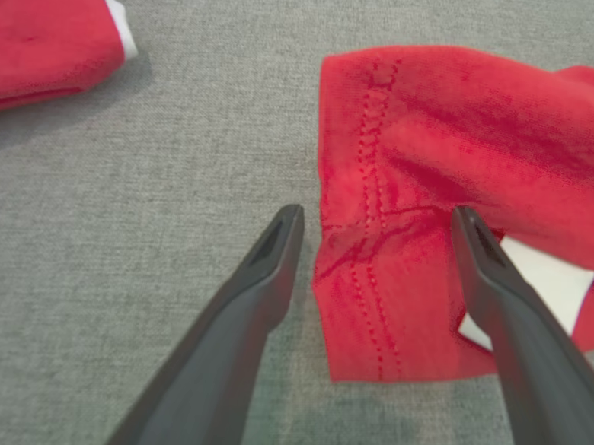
checking depth order, the spot at (204, 222) or the spot at (381, 104) nearer the camera? Tell me briefly.
Pretty sure it's the spot at (381, 104).

I want to know how far the spot at (471, 366) is from the spot at (341, 194). Tell me briefly.
~2.3 in

How much distance separates the camera from the spot at (341, 194)? Tell me briefly.
It's about 3.9 in away.

Give me the depth of the spot at (241, 332). Tell me briefly.
Approximately 2.9 in.

Taking the spot at (471, 366) as the reference, how far behind it is the spot at (232, 33) in depth? Tell me briefly.
The spot at (232, 33) sits 2.6 in further back.

what's the real distance the spot at (241, 332) to the spot at (381, 104)
Tell me briefly.
Looks like 2.4 in.

distance from camera to the spot at (394, 433)? Tell me briefly.
Close to 3.9 in.

